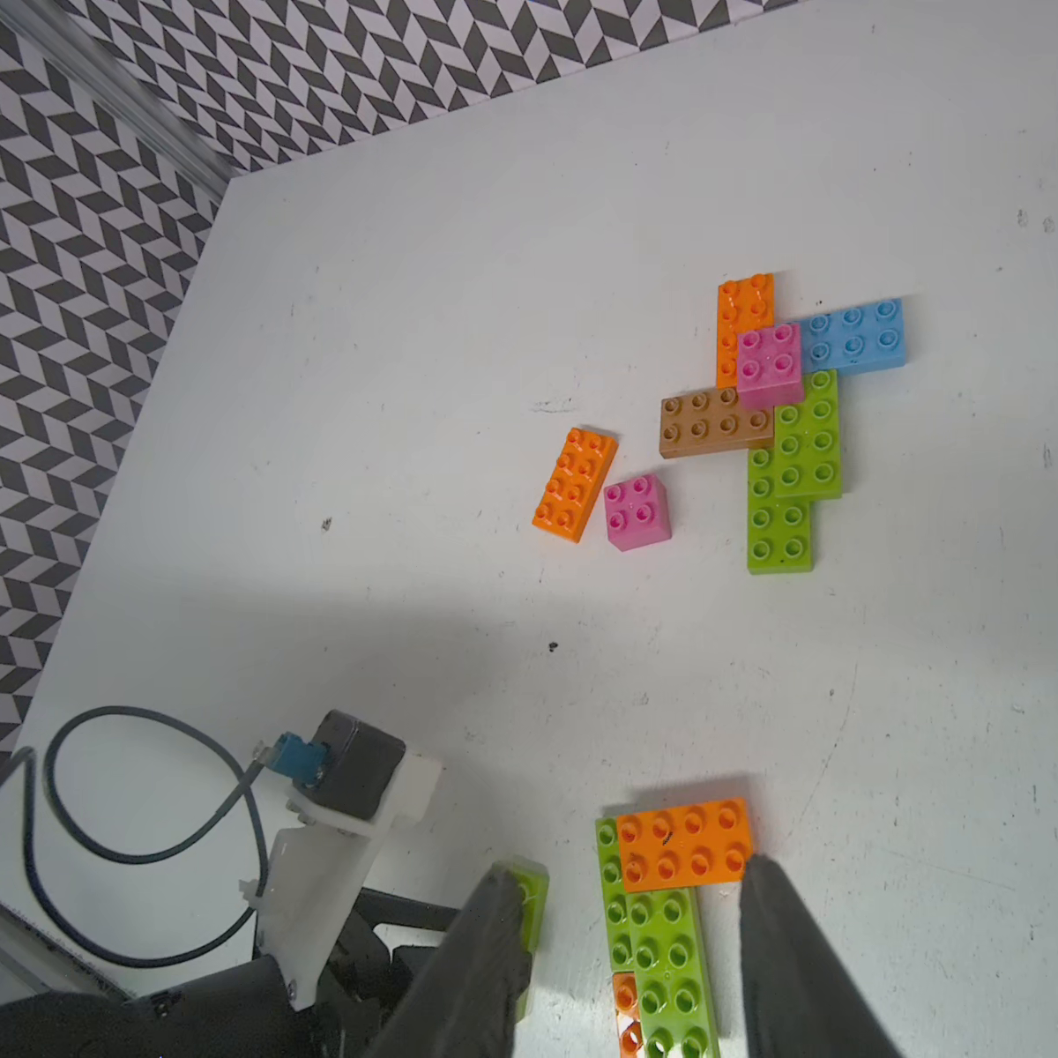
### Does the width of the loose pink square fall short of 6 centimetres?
yep

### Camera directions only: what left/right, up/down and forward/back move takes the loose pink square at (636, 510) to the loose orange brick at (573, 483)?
3.2 centimetres to the left, 1.6 centimetres up, 3.3 centimetres forward

